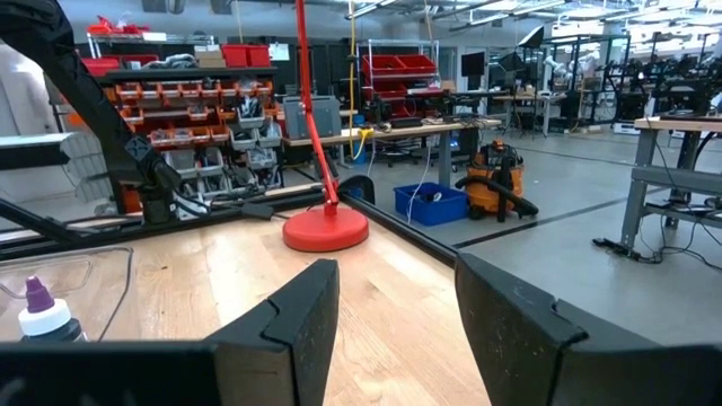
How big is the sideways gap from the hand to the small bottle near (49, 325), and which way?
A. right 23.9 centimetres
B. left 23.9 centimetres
B. left 23.9 centimetres

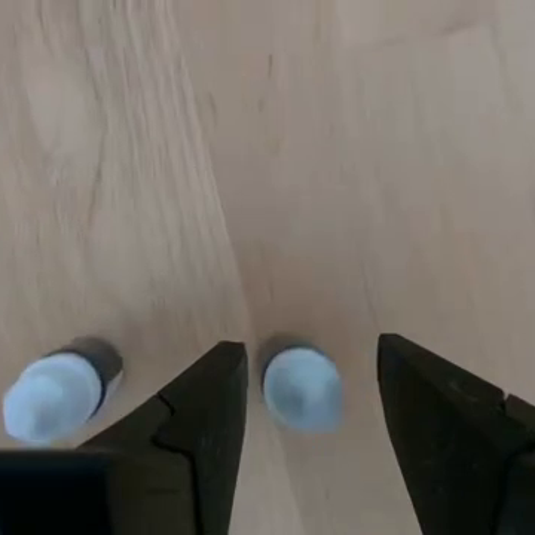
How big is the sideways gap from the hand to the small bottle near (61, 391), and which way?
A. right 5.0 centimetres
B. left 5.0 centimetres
B. left 5.0 centimetres

